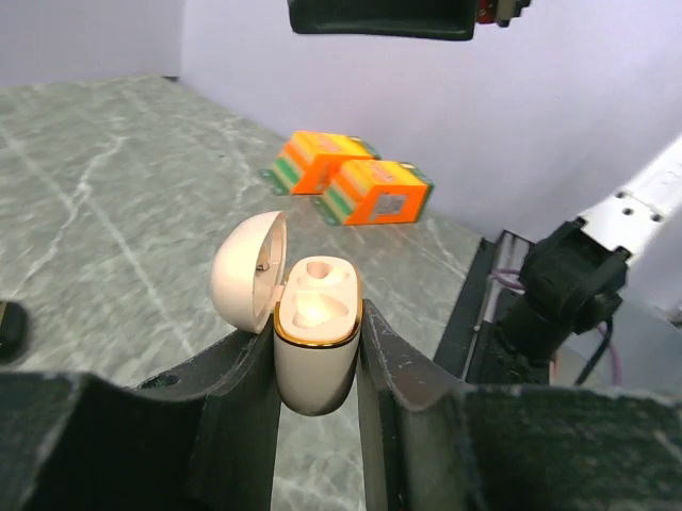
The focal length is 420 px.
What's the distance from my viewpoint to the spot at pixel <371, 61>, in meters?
around 0.677 m
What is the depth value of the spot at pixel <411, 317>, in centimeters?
around 46.4 cm
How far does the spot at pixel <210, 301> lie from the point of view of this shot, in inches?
around 15.6 in
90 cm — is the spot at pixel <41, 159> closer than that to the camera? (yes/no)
yes
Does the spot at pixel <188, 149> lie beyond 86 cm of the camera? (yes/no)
no
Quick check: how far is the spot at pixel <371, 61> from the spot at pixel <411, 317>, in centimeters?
around 44.4 cm
